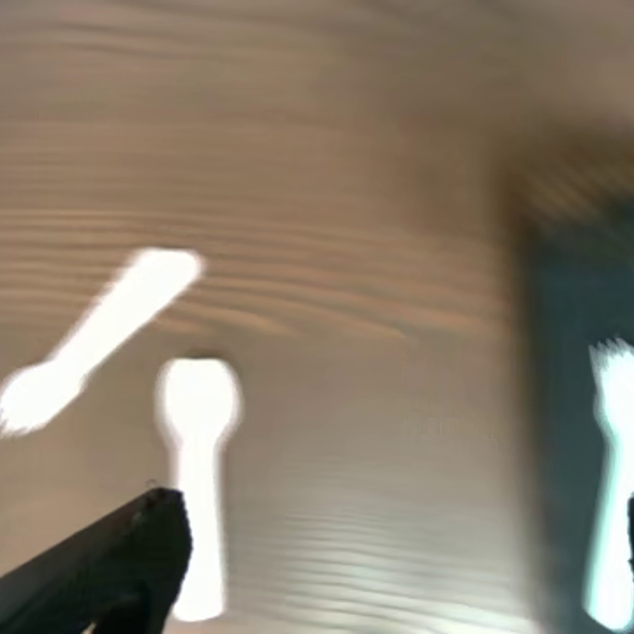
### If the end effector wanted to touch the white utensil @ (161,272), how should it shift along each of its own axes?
0.161 m left; 0.068 m down; 0.286 m forward.

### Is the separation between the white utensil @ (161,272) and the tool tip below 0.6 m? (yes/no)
Yes.

